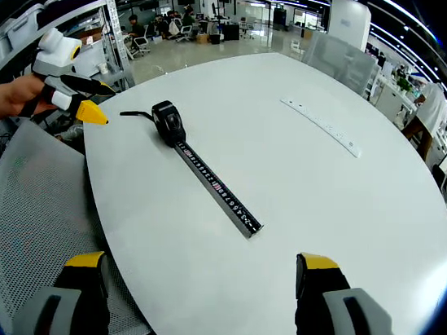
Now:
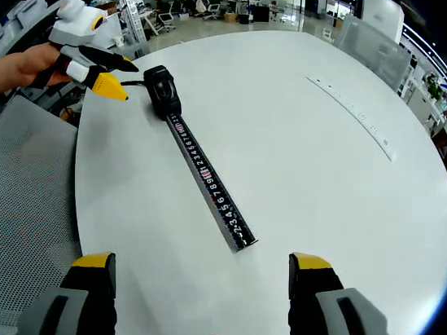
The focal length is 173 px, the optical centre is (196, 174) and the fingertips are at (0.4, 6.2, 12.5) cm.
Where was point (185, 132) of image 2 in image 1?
[193, 156]
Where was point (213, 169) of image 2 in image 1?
[222, 182]
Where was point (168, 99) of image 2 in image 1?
[177, 130]
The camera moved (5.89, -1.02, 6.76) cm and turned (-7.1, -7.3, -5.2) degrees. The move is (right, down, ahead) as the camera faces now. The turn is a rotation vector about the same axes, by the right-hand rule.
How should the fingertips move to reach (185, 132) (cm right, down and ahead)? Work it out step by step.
Same point in image 1: (193, 156)
Lens distortion: small
Corrected for the turn = (193, 156) rotated by (7.1, 7.3, 5.2) degrees = (218, 135)
Shift in x = 218 − 185 = 33 px
Pixels from centre = 218 − 196 = 22 px
Depth = (focal length × move right − pixels from centre × move ahead) / shift = (173 × 5.89 − 22 × 6.76) / 33 = (1018.97 − 148.72) / 33 = 870.25 / 33 = 26.4 cm
Right of the camera ≈ -1.8 cm
Down from the camera ≈ -6.6 cm
Offset = (right, down, depth) − fingertips = (-1.8, -6.6, 26.4) − (0.4, 6.2, 12.5) = (-2.2, -12.8, 13.9) cm
Would closing now pinch that exact spot? no
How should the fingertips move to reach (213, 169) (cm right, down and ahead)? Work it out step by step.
Same point in image 1: (222, 182)
Lens distortion: small
Corrected for the turn = (222, 182) rotated by (7.1, 7.3, 5.2) degrees = (245, 164)
Shift in x = 245 − 213 = 32 px
Pixels from centre = 245 − 196 = 49 px
Depth = (focal length × move right − pixels from centre × move ahead) / shift = (173 × 5.89 − 49 × 6.76) / 32 = (1018.97 − 331.24) / 32 = 687.73 / 32 = 21.5 cm
Right of the camera = (x − centre x) × depth / focal length = (213 − 196) × 21.5 / 173 = 2.1 cm
Down from the camera = (y − centre y) × depth / focal length = (169 − 174) × 21.5 / 173 = -0.6 cm
Offset = (right, down, depth) − fingertips = (2.1, -0.6, 21.5) − (0.4, 6.2, 12.5) = (1.7, -6.8, 9.0) cm
Would closing now pinch that exact spot? no
